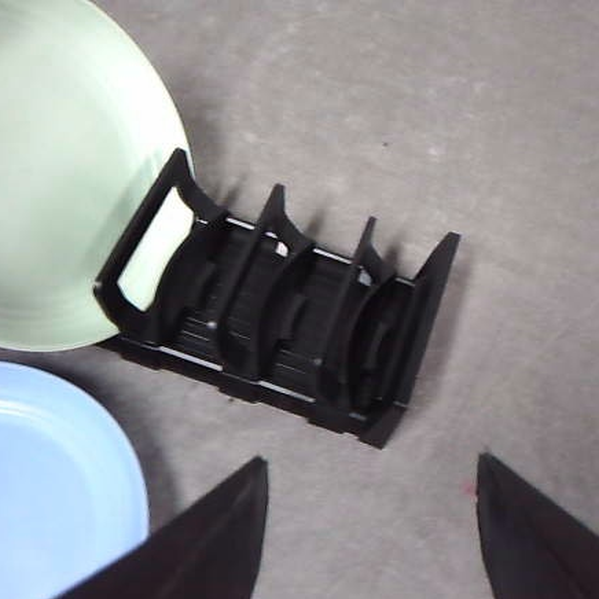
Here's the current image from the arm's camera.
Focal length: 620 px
To group a napkin with the green plate at pixel column 52, row 127, which side of the photo, right or left, should it be placed on?
left
Is the blue plate at pixel column 35, row 498 farther from the left or right edge of the photo?
right
Measured horizontally, which side edge of the photo is a longer distance from the green plate at pixel column 52, row 127: right or left?
right
